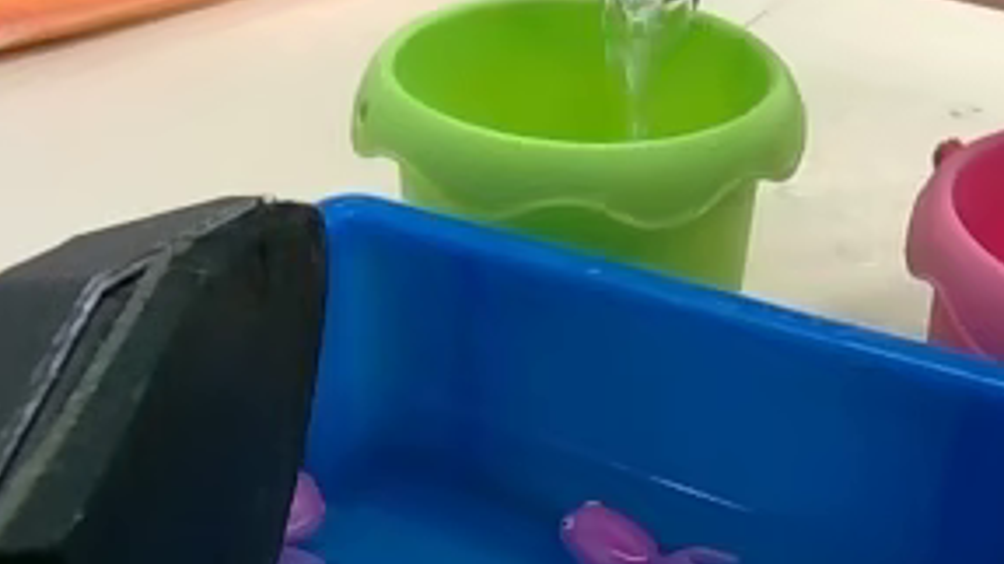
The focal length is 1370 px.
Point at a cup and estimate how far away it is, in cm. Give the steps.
Position in the image: (582, 187)
Edges: (371, 61), (790, 170)
Size in pixels = √((790 - 371)² + (170 - 61)²) = 433 px
Actual size ≈ 11.0 cm
Distance = focal length × actual size / size in pixels = 1370 × 11.0 / 433 = 34.8 cm
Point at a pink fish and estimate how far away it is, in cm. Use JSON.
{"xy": [613, 548], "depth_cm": 31.8}
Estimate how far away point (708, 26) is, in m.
0.392
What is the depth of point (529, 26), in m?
0.401
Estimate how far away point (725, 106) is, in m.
0.390
